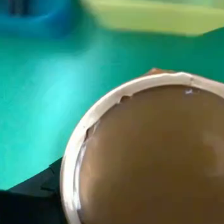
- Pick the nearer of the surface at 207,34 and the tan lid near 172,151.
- The tan lid near 172,151
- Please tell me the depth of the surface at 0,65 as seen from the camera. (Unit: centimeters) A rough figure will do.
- 19 cm
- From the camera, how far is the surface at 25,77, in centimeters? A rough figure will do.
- 19 cm
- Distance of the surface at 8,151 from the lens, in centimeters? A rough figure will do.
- 19 cm
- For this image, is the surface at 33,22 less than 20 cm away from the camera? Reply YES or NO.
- YES
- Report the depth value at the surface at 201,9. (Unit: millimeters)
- 125 mm
